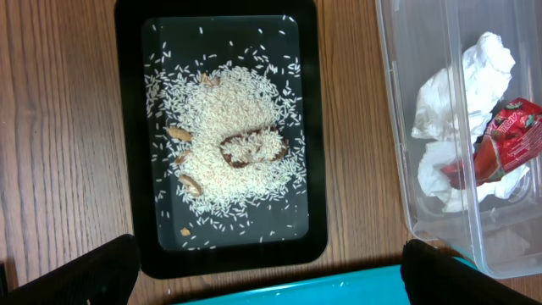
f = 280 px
distance left right from fingers to the black tray located at (294, 246)?
Options: left by 2.5 centimetres | right by 2.5 centimetres

right by 2.5 centimetres

Is the red wrapper located at (511, 146) less than 60 centimetres away from the gripper tips or not?
Options: No | Yes

Yes

In the direction the fingers point, how far is the black tray located at (294, 246) ahead of the jaws?
Options: 3.6 centimetres | 7.7 centimetres | 1.7 centimetres | 16.3 centimetres

16.3 centimetres

